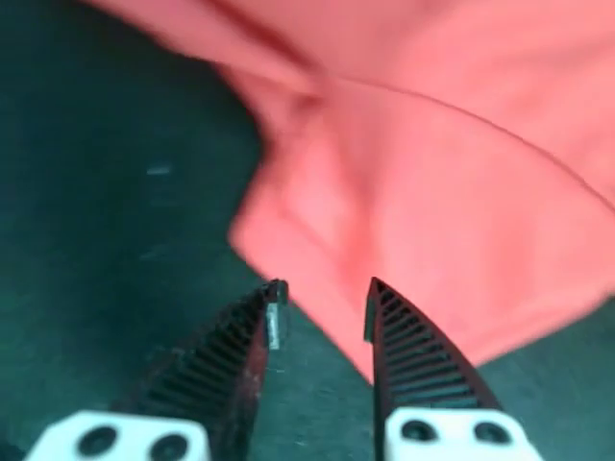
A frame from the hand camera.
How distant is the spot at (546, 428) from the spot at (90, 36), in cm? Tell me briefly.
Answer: Around 24.7 cm, point to point.
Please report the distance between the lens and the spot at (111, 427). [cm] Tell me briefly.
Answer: Close to 7.5 cm.
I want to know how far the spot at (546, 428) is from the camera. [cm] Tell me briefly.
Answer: About 20.5 cm.
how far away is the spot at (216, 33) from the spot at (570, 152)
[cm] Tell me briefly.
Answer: Best guess: 12.5 cm.
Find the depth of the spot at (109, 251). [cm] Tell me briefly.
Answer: Maybe 17.0 cm.
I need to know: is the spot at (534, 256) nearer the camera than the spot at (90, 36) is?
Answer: No.
